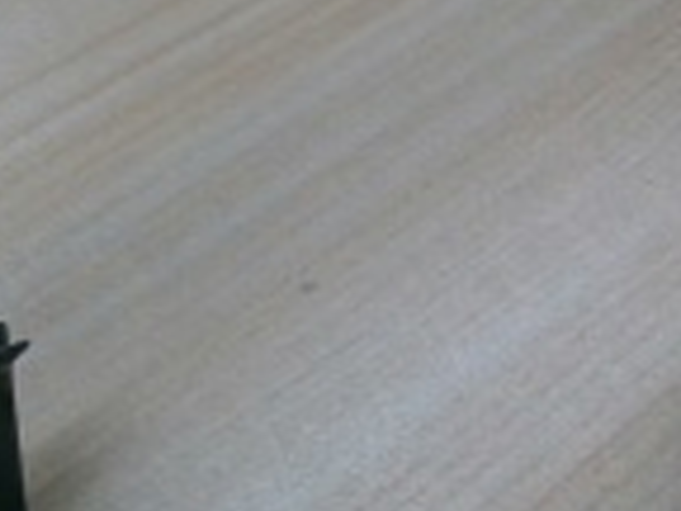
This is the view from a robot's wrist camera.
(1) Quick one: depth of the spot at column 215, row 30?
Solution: Approximately 13.8 centimeters.
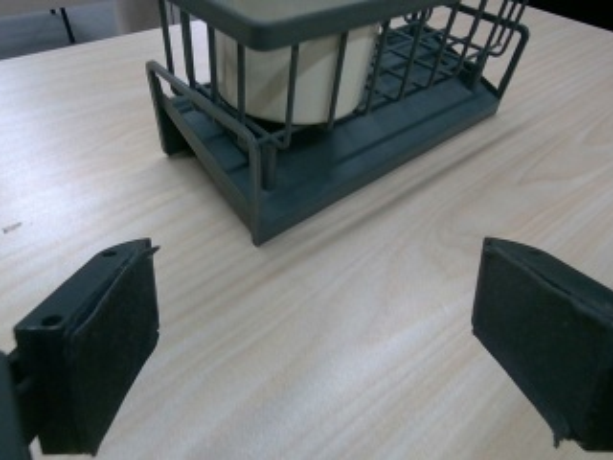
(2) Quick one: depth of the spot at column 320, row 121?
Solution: Approximately 19.6 centimeters.
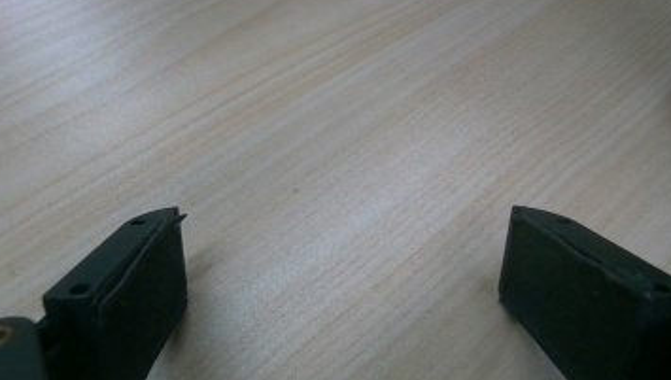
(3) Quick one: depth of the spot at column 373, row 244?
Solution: Approximately 11.1 centimeters.
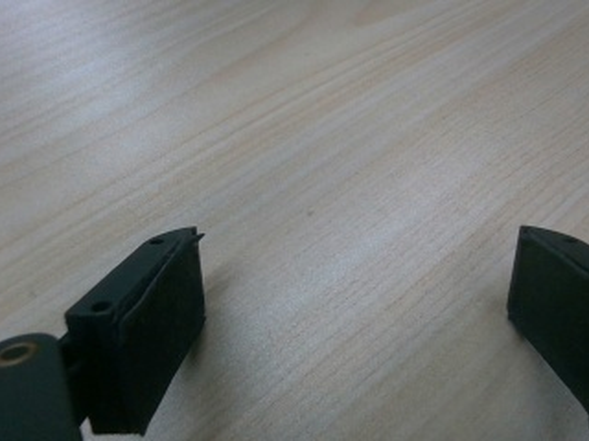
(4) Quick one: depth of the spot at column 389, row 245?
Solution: Approximately 11.1 centimeters.
